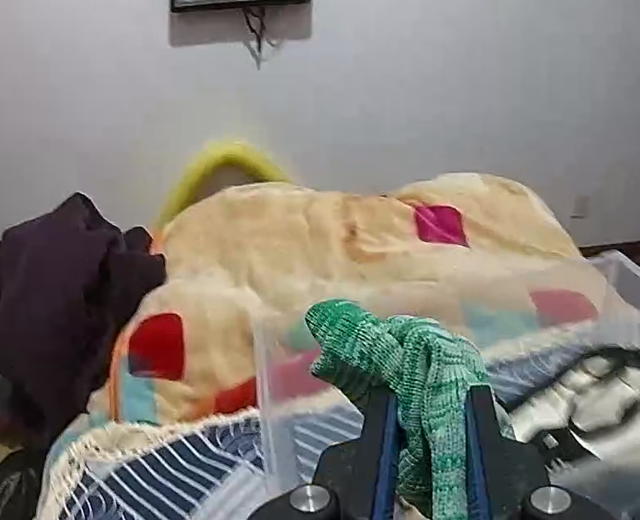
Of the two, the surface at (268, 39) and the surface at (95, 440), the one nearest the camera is the surface at (95, 440).
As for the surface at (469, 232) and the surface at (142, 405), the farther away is the surface at (469, 232).
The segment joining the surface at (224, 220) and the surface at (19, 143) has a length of 1.039 metres.
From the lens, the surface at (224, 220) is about 0.786 metres away.
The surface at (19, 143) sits 1.361 metres from the camera.
